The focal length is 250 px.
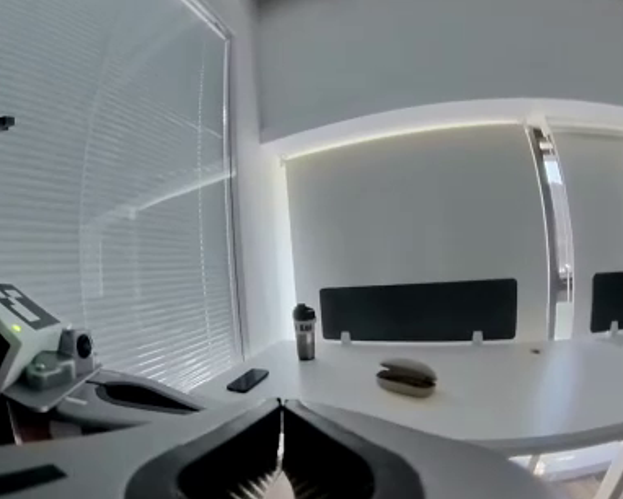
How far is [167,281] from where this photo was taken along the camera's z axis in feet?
2.243

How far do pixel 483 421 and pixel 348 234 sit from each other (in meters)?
0.980

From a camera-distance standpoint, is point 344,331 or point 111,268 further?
point 344,331

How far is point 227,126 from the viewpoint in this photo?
1052 mm

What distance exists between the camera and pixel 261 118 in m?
1.302

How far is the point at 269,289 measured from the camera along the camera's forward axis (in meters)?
1.184

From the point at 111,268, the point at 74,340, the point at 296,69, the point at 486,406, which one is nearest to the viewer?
the point at 74,340

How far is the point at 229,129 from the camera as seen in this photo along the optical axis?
1056 millimetres

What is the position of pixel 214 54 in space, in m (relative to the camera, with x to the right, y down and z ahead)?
(-0.447, -0.976, 1.003)

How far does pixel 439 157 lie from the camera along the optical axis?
115.3cm

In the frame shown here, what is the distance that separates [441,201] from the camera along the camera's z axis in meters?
1.137

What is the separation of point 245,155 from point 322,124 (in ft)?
1.347

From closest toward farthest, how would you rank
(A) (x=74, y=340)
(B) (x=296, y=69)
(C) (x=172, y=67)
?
(A) (x=74, y=340) → (C) (x=172, y=67) → (B) (x=296, y=69)

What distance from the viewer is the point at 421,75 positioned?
106.2 cm

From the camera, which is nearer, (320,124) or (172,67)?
(172,67)

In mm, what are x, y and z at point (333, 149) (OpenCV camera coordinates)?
(125, -549, 1320)

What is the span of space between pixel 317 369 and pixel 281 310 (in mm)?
510

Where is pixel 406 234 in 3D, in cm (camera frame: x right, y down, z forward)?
(46.2, -7.9, 117.3)

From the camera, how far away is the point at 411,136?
120.0 cm

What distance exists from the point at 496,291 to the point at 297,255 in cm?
94.6

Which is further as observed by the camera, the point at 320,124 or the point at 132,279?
the point at 320,124

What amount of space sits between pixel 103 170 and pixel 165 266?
1.105 ft

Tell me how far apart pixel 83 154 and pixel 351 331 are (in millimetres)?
1138
